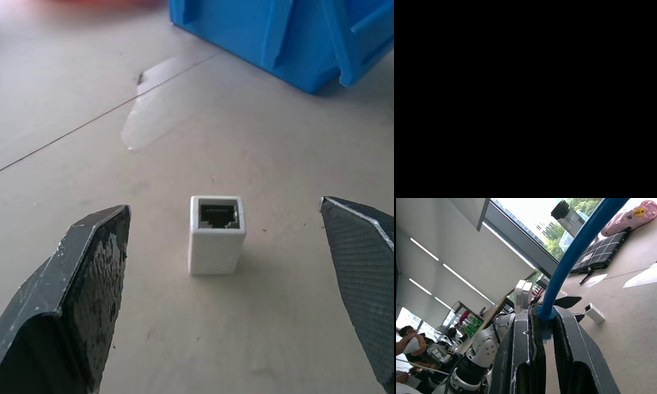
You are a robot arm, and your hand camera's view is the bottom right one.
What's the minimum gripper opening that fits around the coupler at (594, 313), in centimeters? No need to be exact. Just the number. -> 2
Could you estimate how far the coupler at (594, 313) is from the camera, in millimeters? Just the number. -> 306
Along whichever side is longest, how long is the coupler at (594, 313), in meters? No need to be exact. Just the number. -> 0.04
